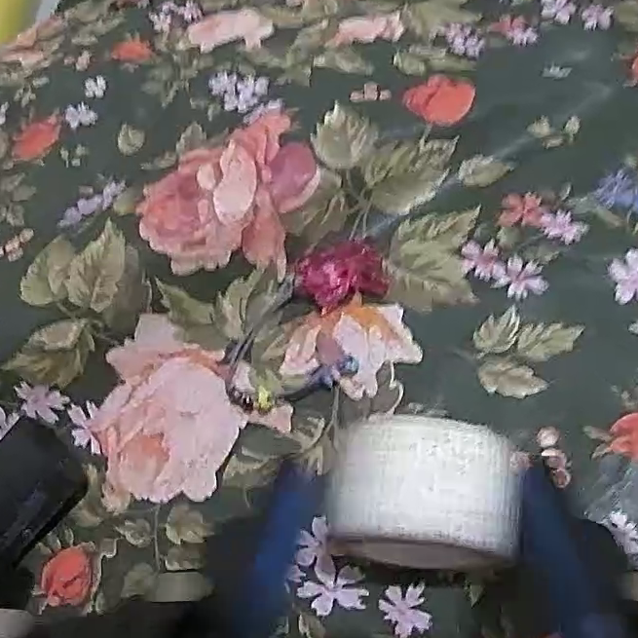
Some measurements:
Query: The crumpled dark pink scrap near (340, 276): how wide?
(1) 3cm
(2) 1cm
Result: 1
Query: From where this photo was taken, how far away is the crumpled dark pink scrap near (340, 276)?
(1) 17cm
(2) 29cm
Result: 1
